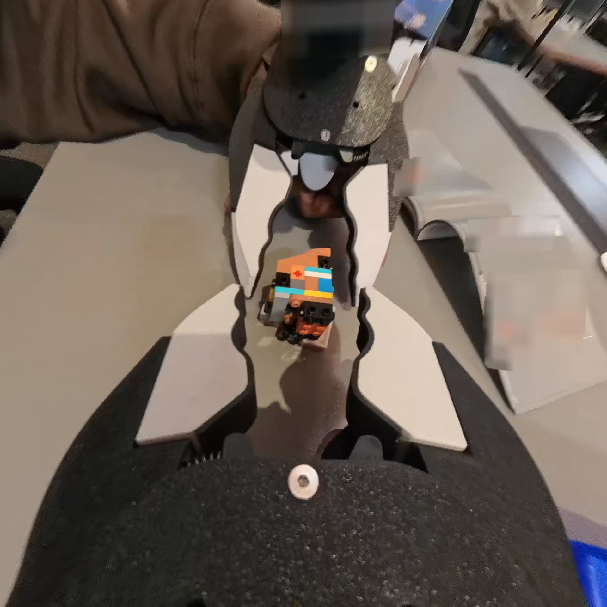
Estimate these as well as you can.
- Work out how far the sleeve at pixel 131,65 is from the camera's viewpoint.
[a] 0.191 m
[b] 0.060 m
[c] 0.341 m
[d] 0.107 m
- a
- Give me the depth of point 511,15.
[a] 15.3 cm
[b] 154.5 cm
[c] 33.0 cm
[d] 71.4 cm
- b
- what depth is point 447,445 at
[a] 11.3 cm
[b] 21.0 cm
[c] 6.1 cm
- c
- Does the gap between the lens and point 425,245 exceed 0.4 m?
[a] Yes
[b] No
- b
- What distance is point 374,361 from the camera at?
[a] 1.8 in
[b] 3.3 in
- b
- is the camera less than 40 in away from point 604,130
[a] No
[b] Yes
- a
